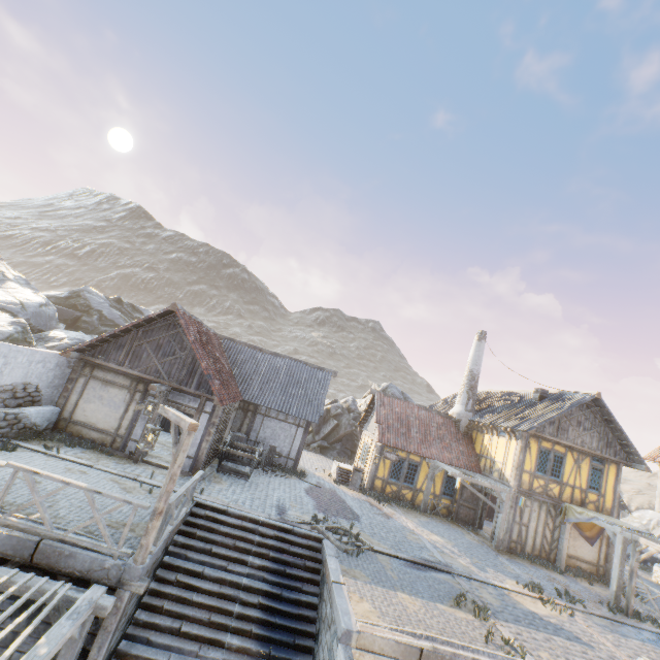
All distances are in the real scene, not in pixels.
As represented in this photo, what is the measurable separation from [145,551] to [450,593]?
886 cm

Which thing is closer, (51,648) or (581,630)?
(51,648)

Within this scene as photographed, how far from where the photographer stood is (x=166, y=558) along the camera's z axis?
9133mm

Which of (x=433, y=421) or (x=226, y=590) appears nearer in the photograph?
(x=226, y=590)

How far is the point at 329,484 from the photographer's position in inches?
717

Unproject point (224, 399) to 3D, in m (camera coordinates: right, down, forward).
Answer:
(-4.14, 2.73, 12.94)

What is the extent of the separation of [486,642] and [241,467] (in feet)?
36.0

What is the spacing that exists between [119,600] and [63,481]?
265 cm

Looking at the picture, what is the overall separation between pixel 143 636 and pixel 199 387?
23.8 feet

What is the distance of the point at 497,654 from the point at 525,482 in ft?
36.4

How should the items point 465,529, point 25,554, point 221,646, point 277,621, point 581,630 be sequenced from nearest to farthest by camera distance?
point 25,554 < point 221,646 < point 277,621 < point 581,630 < point 465,529

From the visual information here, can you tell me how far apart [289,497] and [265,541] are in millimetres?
3657

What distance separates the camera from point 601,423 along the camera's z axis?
694 inches

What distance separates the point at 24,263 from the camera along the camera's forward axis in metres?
79.6

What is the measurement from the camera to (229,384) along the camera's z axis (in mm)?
15602

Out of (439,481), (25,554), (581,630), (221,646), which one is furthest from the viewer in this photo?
(439,481)

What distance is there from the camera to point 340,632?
7004mm

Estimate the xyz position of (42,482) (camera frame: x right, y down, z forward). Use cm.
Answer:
(-770, 408, 885)

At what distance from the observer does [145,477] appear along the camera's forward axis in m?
11.2

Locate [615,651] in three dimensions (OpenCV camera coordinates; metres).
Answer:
(8.41, 9.48, 9.73)

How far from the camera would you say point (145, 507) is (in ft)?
22.8

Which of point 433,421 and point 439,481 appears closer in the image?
point 439,481

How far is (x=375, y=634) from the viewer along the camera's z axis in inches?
278
